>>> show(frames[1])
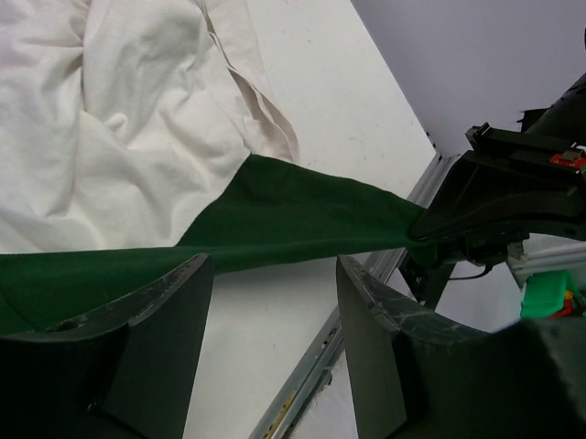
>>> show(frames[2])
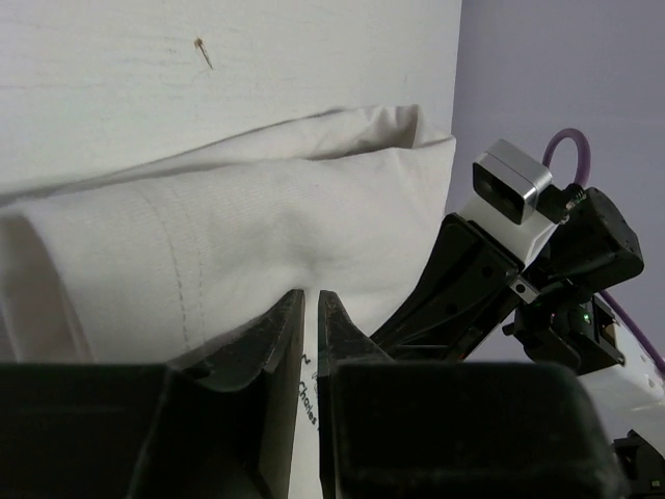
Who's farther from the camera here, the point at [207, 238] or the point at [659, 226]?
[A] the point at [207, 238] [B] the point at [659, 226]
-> [B]
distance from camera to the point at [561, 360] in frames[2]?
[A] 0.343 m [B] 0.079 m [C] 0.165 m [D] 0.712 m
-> [A]
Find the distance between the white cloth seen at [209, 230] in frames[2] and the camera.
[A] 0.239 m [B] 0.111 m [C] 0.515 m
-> [B]
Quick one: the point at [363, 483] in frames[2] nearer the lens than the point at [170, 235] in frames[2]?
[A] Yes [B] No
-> [A]
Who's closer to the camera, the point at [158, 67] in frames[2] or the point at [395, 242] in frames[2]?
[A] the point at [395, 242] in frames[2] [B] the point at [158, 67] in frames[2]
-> [B]
